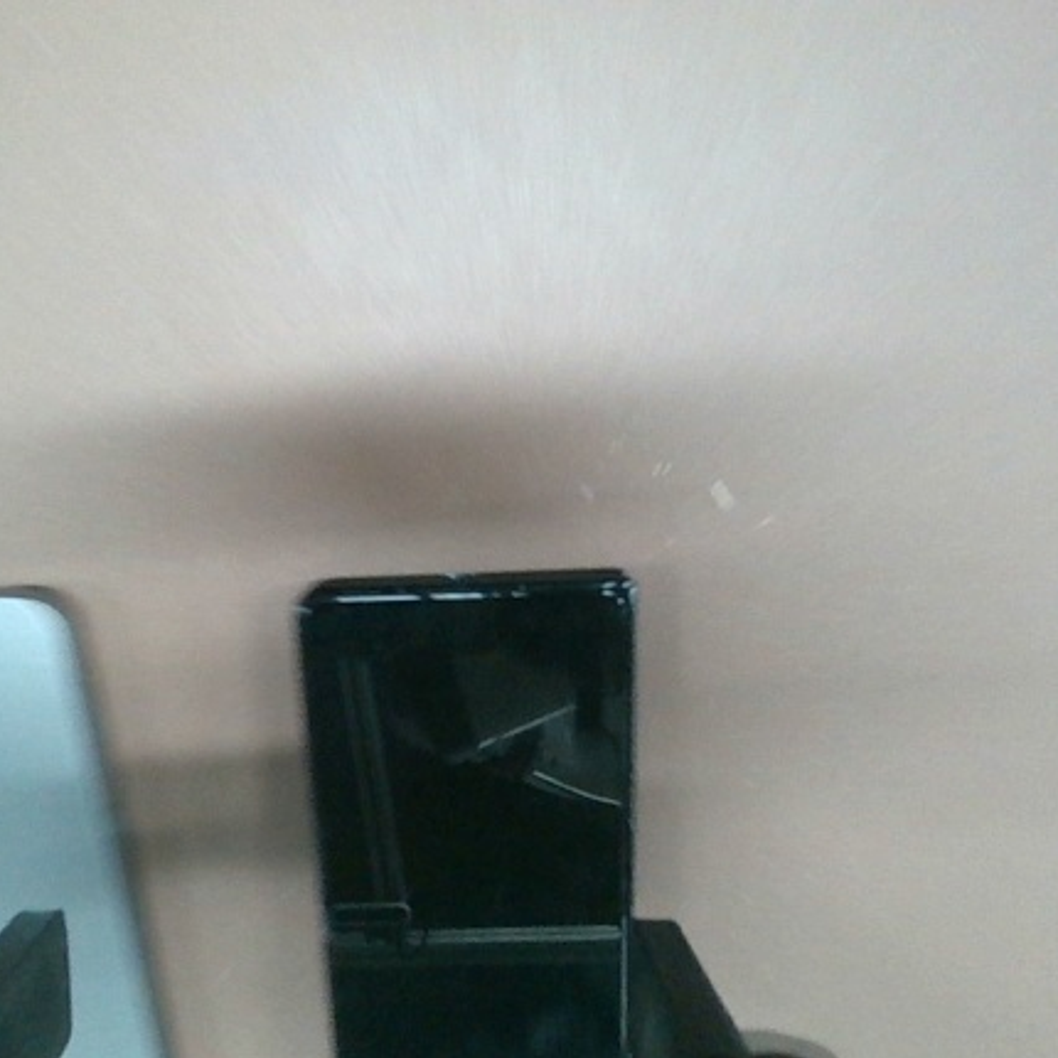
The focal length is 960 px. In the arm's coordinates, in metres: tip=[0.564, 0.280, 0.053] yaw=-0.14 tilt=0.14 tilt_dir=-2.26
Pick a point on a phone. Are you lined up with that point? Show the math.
Phone: at (478, 813)
Spot straight below the gripper: (381, 836)
Offset right in the picture ≈ 0.020 m
Offset up in the picture ≈ 0.006 m
Picture right, in the arm's axes = (cos(yaw), sin(yaw)) = (cos(-0.14), sin(-0.14)) = (0.990, -0.140)
Picture up, in the arm's axes = (-sin(yaw), cos(yaw)) = (0.140, 0.990)
Move = offset right * picture right + offset up * picture up = 0.020 * (0.990, -0.140) + 0.006 * (0.140, 0.990) = (0.021, 0.003) m
Target = tip + move = (0.564, 0.280) + (0.021, 0.003) = (0.585, 0.283) m
Distance to move = sqrt(0.021^2 + 0.003^2) = 0.021 m
Lined up (within 0.02 m)? 0.021 >= 0.02, so no
